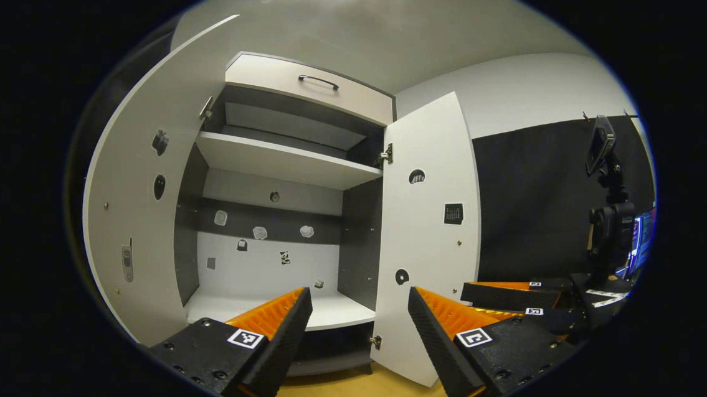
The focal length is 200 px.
How far back from the lens is the spot at 423,149 (cm)?
Answer:
39.2 cm
Which is farther from the spot the photo was taken from, the spot at 479,130 or the spot at 529,198?
Answer:
the spot at 479,130
Which one is deeper in the image, the spot at 519,118 or the spot at 474,104?
Answer:
the spot at 474,104
Tell me which of the spot at 284,120 and the spot at 357,198 is more distant from the lens.
Answer:
the spot at 357,198
